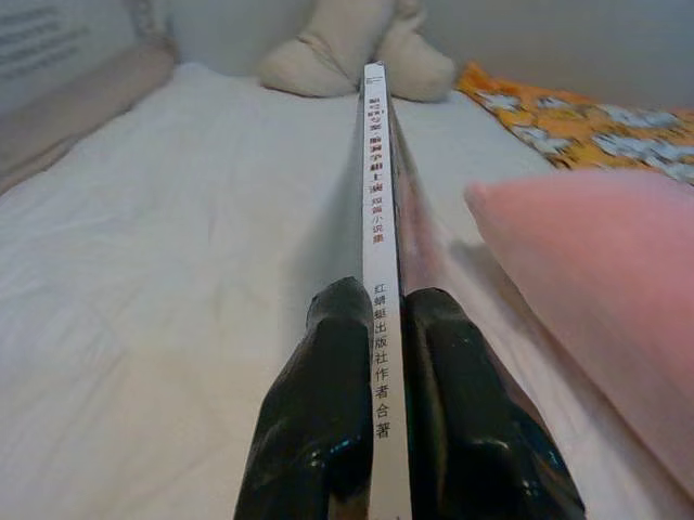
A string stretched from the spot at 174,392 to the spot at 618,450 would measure 320 mm.
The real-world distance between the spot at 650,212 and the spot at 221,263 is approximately 386 mm.
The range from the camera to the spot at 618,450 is 313 mm.
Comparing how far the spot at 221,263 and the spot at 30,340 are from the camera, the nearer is the spot at 30,340.
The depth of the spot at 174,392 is 322 mm.
